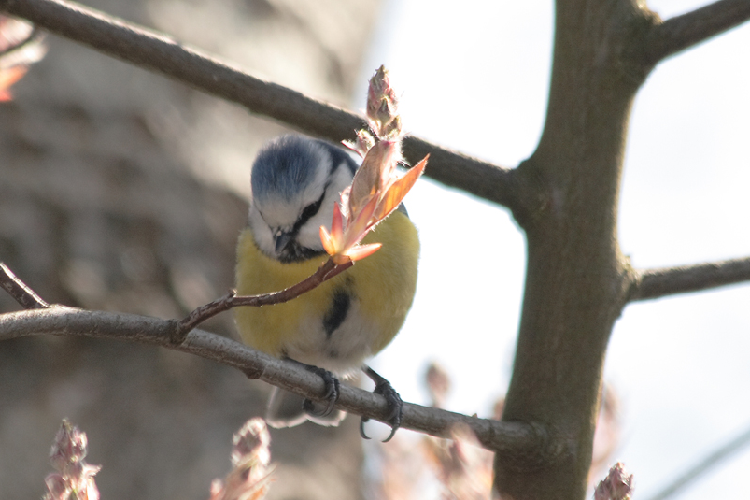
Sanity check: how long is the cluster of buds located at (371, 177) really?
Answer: 5.4 cm
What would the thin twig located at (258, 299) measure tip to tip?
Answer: 5.5 cm
